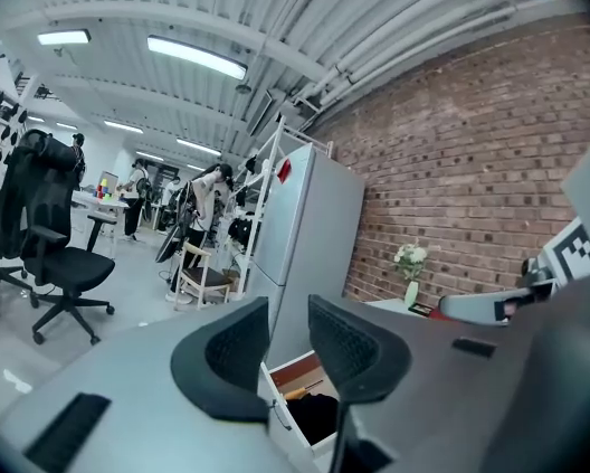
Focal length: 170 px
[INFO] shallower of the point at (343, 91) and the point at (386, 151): The point at (386, 151)
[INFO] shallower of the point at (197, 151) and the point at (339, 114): The point at (339, 114)
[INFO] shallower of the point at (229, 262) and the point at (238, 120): The point at (229, 262)
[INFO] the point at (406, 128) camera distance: 0.97m
